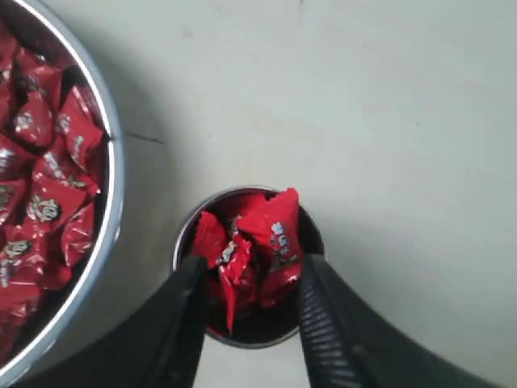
> pointing at the cup seen at <251, 343>: required horizontal and vertical move
(in cm) Reply in plain English.
0.2 centimetres to the left and 5.0 centimetres down, then it's aligned.
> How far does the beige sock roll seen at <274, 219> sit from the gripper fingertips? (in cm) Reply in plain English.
I can't tell, because I don't see any beige sock roll.
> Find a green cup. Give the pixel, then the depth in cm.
I don't see a green cup.
